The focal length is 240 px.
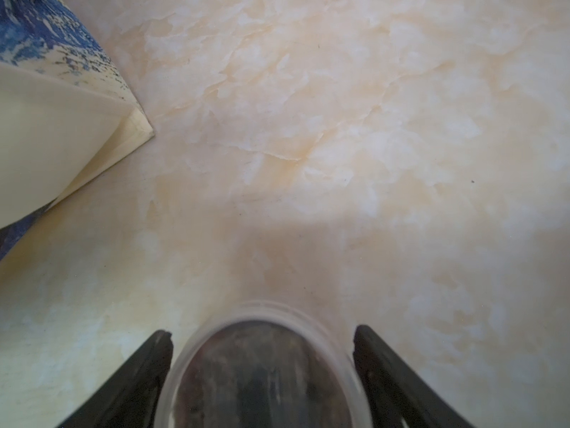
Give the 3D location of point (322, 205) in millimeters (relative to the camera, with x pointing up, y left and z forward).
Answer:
(6, -24, 161)

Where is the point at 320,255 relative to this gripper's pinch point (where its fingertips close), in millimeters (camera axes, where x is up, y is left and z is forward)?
(25, -30, 56)

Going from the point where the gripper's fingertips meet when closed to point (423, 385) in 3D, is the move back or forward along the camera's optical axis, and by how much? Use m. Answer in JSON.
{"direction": "back", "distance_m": 0.027}

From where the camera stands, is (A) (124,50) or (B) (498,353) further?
(A) (124,50)

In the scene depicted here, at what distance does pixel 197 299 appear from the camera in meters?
0.149

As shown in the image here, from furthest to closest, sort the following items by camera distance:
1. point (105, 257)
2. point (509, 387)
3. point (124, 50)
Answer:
point (124, 50) → point (105, 257) → point (509, 387)

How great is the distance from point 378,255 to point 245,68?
0.172 meters

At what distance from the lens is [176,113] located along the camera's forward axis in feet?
0.633

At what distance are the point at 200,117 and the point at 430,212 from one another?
0.177 m

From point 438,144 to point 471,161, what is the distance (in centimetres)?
2.1

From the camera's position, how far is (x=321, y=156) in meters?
0.171

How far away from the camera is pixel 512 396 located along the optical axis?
12.9cm

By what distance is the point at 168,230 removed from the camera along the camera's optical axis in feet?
0.537

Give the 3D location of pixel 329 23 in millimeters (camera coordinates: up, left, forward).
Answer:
(153, -37, 207)

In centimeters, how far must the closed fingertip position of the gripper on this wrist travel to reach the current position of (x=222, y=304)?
6.0

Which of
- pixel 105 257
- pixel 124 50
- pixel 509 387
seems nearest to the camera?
pixel 509 387

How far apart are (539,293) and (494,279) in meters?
0.021

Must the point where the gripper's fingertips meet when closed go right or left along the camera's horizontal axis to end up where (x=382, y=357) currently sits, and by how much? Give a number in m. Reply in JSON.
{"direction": "right", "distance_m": 0.039}

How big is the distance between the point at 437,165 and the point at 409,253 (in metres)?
0.058

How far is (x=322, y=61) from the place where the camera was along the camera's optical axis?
195 millimetres

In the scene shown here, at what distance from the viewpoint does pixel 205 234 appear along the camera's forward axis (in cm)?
16.1

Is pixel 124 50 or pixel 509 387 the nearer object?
pixel 509 387

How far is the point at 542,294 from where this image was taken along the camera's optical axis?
0.462 ft

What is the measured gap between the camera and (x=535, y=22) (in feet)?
0.636

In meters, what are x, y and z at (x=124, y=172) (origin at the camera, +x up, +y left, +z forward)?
(0.031, 0.130, 0.181)

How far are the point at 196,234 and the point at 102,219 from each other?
7.7 centimetres

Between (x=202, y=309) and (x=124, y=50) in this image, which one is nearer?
(x=202, y=309)
